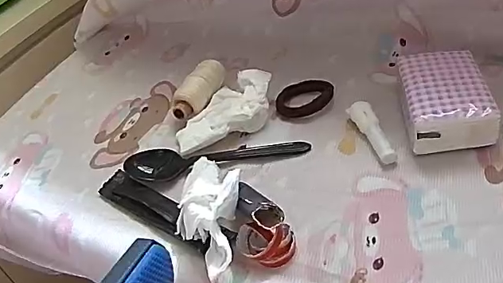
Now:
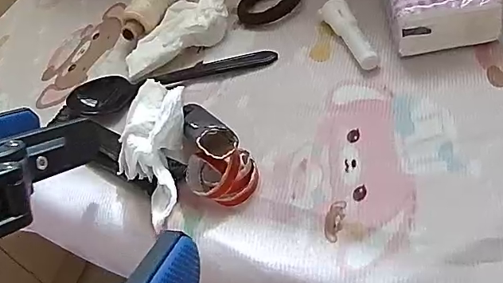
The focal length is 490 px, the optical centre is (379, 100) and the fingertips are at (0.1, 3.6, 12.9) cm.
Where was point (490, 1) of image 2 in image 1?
[491, 113]
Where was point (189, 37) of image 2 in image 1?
[235, 123]
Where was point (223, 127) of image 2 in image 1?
[271, 204]
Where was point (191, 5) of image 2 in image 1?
[235, 95]
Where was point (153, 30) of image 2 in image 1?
[200, 112]
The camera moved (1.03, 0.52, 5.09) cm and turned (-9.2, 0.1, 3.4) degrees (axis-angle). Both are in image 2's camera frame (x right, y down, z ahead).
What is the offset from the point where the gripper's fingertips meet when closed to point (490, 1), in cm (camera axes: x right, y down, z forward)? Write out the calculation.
In image 1: (491, 113)
Lens distortion: too large to triangulate
Depth by eye ≈ 22.6 cm
Right of the camera ≈ 5.3 cm
Down from the camera ≈ -4.7 cm
Offset = (right, down, depth) - fingertips = (5.3, -4.7, 22.6) - (0.1, 3.6, 12.9) = (5.2, -8.3, 9.7) cm
Between the fingers? no
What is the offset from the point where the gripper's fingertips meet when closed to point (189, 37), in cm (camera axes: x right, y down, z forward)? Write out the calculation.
In image 1: (235, 123)
Lens distortion: too large to triangulate
Depth by eye ≈ 24.8 cm
Right of the camera ≈ -10.3 cm
Down from the camera ≈ -3.4 cm
Offset = (right, down, depth) - fingertips = (-10.3, -3.4, 24.8) - (0.1, 3.6, 12.9) = (-10.4, -7.0, 11.9) cm
Between the fingers? no
